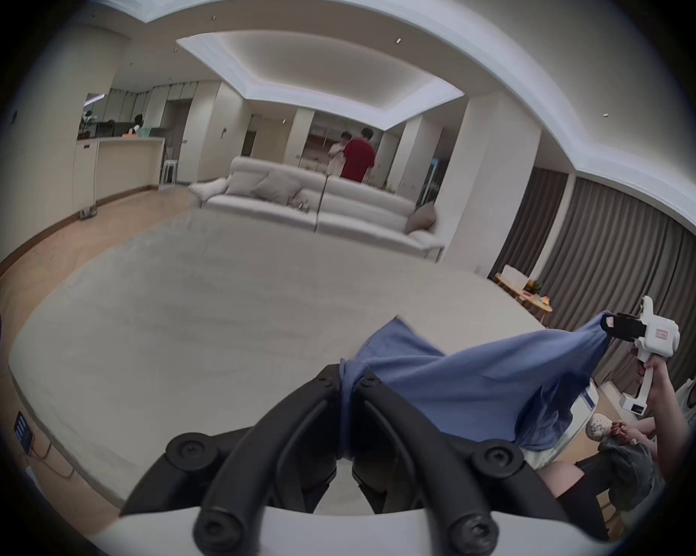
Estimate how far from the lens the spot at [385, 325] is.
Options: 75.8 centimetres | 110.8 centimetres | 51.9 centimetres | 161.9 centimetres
51.9 centimetres
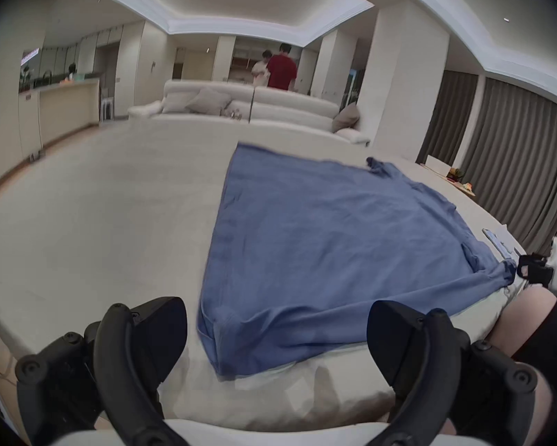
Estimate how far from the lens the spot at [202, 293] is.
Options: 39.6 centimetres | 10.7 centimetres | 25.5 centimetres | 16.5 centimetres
16.5 centimetres
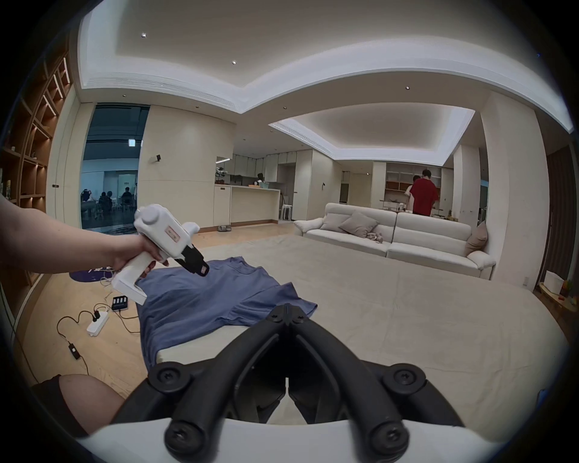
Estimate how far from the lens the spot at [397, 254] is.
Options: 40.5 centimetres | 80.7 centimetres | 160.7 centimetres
160.7 centimetres
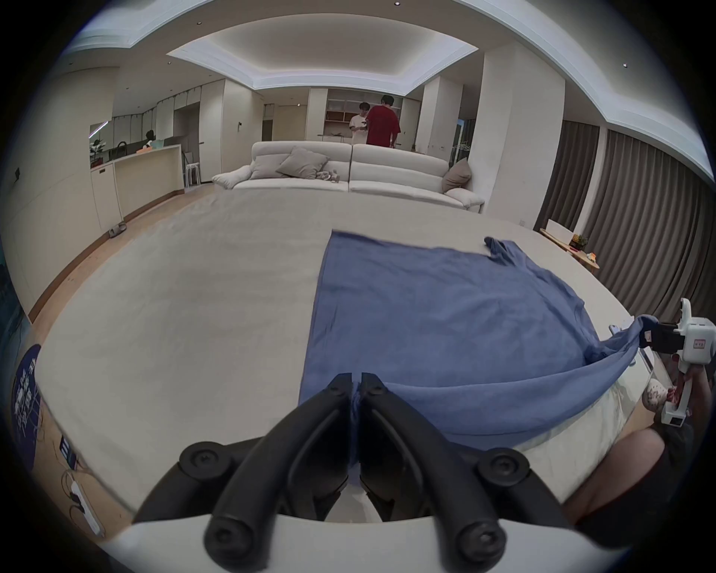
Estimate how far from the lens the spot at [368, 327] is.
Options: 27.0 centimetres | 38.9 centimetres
27.0 centimetres
